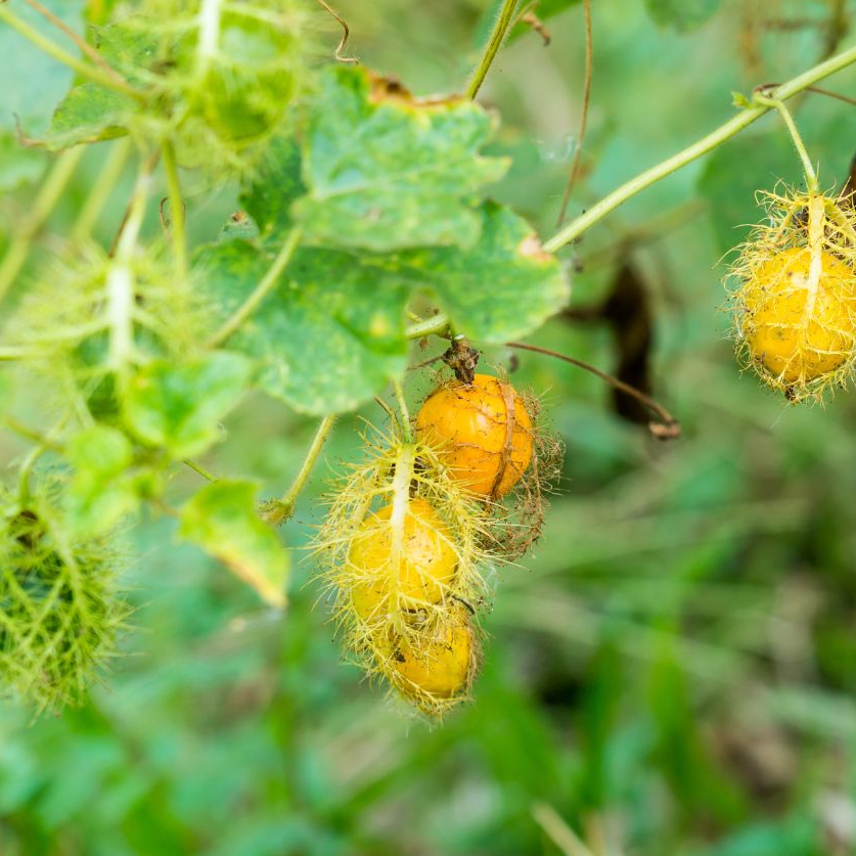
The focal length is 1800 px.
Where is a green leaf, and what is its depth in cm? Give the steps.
Position in the image: (391, 170)
Endpoints: (305, 161), (498, 177)
Size in pixels = sqrt((498 - 305)**2 + (177 - 161)**2) = 194 px
Actual size ~ 2.9 cm
Depth = focal length * actual size / size in pixels = 1800 * 2.9 / 194 = 26.9 cm
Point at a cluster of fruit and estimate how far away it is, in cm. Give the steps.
Position in the image: (434, 535)
Endpoints: (387, 679), (487, 377)
Size in pixels = sqrt((487 - 387)**2 + (679 - 377)**2) = 318 px
Actual size ~ 5.3 cm
Depth = focal length * actual size / size in pixels = 1800 * 5.3 / 318 = 30.0 cm
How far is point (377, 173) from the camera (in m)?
0.268
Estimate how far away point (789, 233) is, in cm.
30.9
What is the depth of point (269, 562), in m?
0.242
